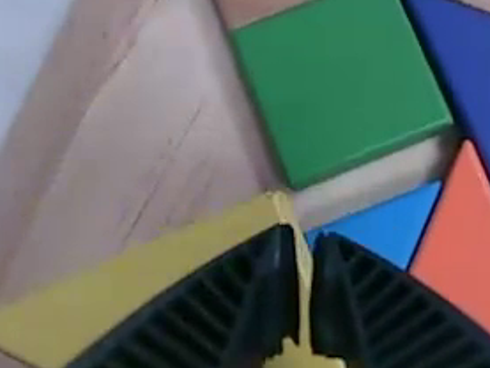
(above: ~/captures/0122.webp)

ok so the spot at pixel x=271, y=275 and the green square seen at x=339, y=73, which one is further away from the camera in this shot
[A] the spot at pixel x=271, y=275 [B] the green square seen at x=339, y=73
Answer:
B
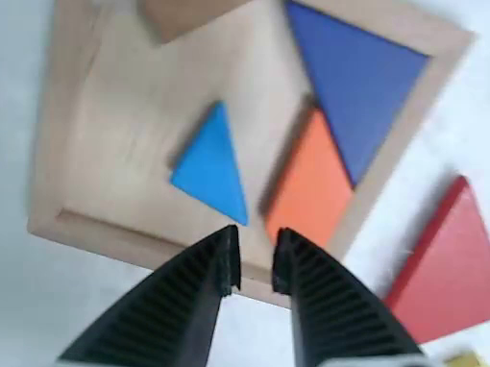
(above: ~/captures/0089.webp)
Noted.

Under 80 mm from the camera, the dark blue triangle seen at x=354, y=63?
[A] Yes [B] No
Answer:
B
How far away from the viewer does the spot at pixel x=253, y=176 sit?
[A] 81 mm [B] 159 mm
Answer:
B
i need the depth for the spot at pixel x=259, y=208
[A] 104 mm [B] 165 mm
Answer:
B
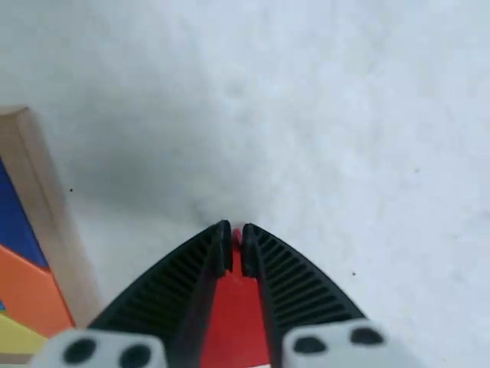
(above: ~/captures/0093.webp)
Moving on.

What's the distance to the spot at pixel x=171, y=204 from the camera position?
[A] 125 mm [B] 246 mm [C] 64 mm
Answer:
A
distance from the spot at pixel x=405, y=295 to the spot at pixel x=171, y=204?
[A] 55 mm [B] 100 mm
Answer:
B
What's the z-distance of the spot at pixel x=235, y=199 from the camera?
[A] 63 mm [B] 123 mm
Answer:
B
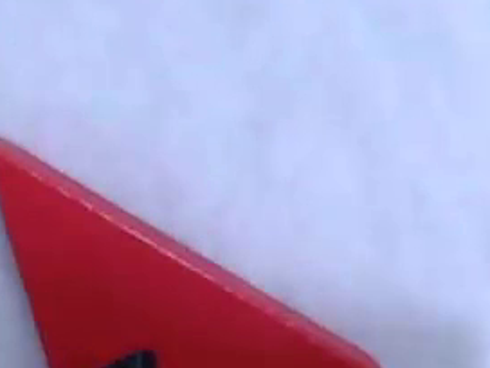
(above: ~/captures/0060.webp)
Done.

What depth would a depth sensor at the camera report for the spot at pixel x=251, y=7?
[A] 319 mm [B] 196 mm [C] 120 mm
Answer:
C
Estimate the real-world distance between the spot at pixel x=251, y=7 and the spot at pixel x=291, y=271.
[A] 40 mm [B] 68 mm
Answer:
A
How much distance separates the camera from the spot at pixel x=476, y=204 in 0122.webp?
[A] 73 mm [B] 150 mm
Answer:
B
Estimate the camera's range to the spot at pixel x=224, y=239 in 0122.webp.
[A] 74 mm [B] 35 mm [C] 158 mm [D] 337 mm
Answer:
C
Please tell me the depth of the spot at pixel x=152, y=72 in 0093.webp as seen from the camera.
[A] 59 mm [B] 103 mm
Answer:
B
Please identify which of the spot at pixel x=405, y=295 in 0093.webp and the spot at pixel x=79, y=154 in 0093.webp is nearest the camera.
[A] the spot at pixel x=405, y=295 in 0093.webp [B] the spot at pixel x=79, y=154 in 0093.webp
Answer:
B
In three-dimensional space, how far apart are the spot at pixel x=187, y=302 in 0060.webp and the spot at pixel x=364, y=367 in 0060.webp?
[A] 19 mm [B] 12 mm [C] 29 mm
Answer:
C
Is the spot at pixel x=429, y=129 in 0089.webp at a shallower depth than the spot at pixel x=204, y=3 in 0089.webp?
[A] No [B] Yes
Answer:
A
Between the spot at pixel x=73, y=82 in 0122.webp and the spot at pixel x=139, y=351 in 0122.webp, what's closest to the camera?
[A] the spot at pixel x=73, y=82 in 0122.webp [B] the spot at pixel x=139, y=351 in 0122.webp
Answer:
B
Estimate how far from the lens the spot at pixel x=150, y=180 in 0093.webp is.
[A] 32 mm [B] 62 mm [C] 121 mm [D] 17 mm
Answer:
C
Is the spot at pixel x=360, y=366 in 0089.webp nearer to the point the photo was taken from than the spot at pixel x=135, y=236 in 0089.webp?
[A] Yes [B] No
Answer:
A
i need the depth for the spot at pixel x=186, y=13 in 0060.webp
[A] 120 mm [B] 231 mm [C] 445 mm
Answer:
A
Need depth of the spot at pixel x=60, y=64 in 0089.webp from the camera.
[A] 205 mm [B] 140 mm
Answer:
B
